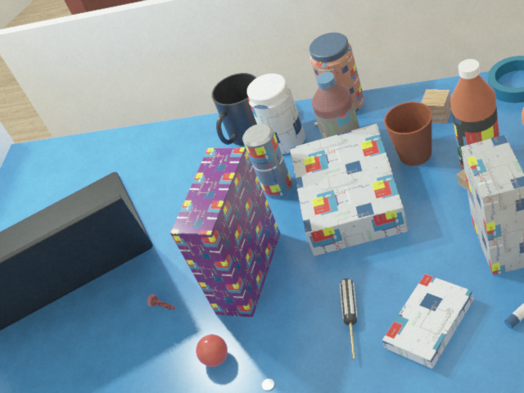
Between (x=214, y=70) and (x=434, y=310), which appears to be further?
(x=214, y=70)

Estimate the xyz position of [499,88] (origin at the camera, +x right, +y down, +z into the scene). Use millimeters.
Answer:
(414, -190, 1385)

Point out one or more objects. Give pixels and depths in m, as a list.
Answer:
- ball (211, 350): 1.152 m
- bolt (155, 301): 1.288 m

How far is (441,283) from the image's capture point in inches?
44.98

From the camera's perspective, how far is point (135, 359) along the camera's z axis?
4.051ft

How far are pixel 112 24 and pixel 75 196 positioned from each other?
394mm

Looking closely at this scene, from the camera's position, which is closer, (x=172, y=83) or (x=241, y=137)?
(x=241, y=137)

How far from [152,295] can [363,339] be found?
1.181ft

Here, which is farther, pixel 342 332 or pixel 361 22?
pixel 361 22

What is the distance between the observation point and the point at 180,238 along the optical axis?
1.11 m

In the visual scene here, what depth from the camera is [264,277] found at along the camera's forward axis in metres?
1.27

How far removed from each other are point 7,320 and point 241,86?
23.63 inches

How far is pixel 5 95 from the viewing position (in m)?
3.46

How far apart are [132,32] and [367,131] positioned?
613 millimetres

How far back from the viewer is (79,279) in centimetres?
135.0

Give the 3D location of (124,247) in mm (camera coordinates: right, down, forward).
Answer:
(-232, 86, 1335)

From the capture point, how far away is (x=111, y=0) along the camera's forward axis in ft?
7.09

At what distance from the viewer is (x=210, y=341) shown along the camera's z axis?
1.16 m
